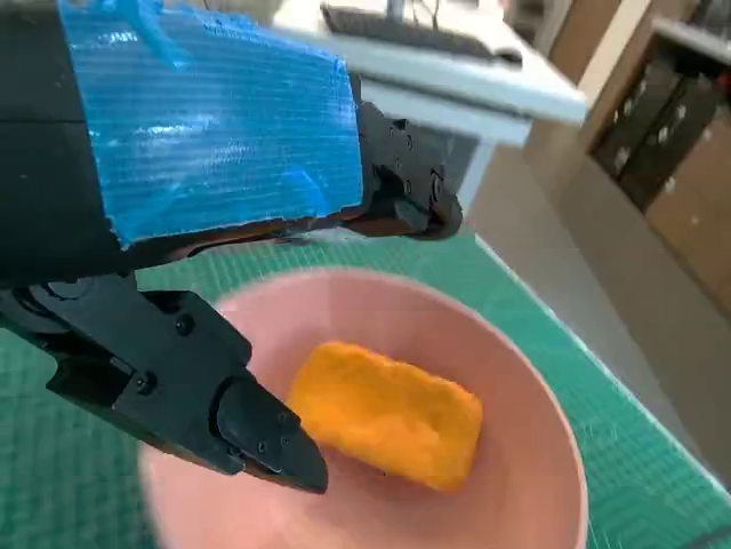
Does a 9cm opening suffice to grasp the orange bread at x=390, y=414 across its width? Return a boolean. True
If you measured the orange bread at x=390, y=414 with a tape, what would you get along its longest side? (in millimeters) The object referred to as the orange bread at x=390, y=414 is roughly 113mm long.
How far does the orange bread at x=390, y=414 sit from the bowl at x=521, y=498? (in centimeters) The distance separating the bowl at x=521, y=498 and the orange bread at x=390, y=414 is roughly 8.1cm.
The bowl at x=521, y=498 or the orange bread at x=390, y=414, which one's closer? Measured from the camera, the closer of the orange bread at x=390, y=414 and the bowl at x=521, y=498 is the bowl.
